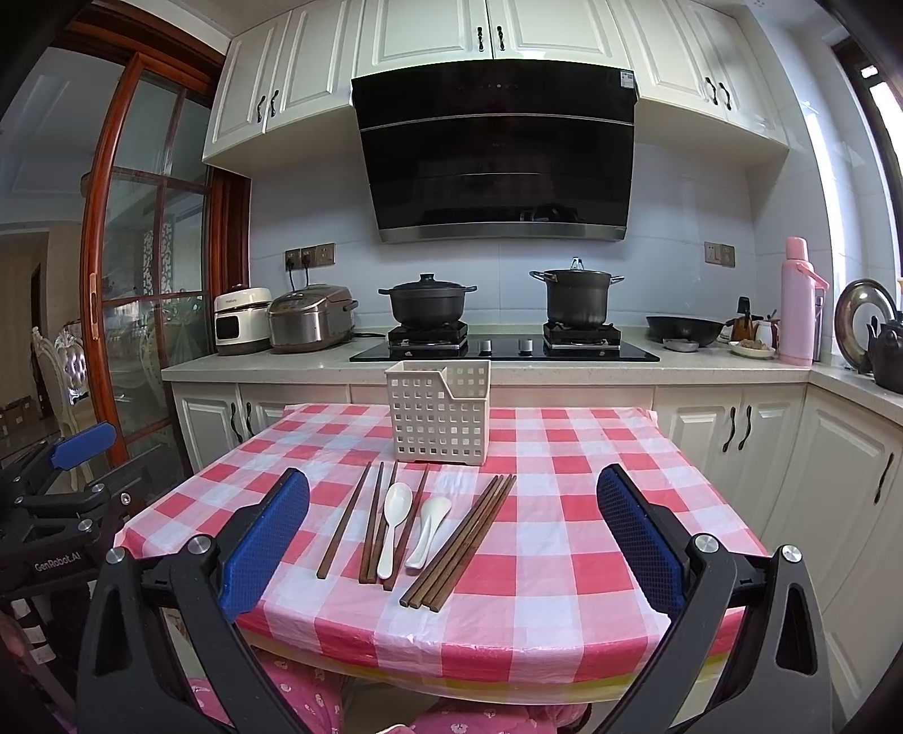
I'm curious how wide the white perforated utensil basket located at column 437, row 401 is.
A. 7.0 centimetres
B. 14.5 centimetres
B

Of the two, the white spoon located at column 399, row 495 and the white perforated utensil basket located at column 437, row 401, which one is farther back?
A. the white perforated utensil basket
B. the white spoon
A

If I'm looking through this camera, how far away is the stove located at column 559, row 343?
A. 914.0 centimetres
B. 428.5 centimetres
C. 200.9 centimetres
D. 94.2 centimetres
D

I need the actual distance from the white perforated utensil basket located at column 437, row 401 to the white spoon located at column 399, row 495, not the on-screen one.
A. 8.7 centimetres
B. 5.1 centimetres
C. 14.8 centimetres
C

